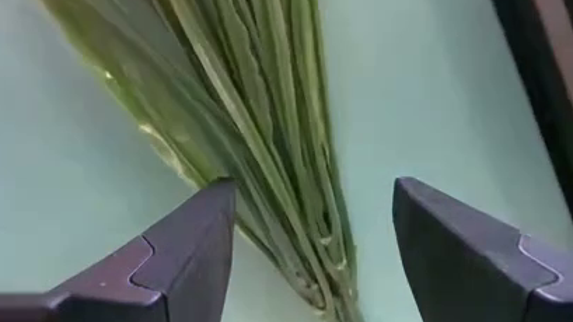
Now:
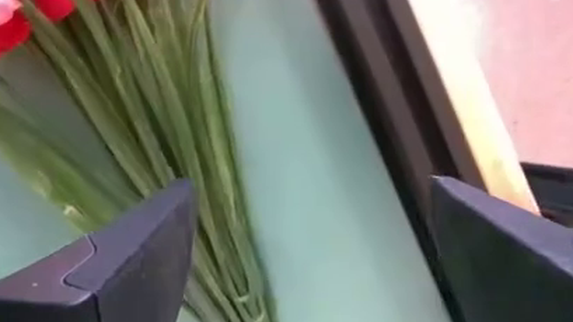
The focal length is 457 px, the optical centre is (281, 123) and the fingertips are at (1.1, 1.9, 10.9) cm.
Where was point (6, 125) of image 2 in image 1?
[95, 31]
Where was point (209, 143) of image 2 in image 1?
[303, 64]
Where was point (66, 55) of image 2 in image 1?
out of view
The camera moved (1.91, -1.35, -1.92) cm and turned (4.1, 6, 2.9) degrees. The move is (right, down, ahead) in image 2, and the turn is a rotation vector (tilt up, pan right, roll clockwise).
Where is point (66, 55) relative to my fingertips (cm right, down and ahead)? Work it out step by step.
Match in image 1: out of view, so can't triangulate
Estimated depth ≈ 11.3 cm
Right of the camera = (x − centre x) × depth ÷ focal length = (66 − 281) × 11.3 ÷ 457 = -5.3 cm
Down from the camera = (y − centre y) × depth ÷ focal length = (55 − 123) × 11.3 ÷ 457 = -1.7 cm
From the fingertips = (right, down, depth) − fingertips = (-5.3, -1.7, 11.3) − (1.1, 1.9, 10.9) = (-6.4, -3.6, 0.4) cm
Would closing now pinch that exact spot? no
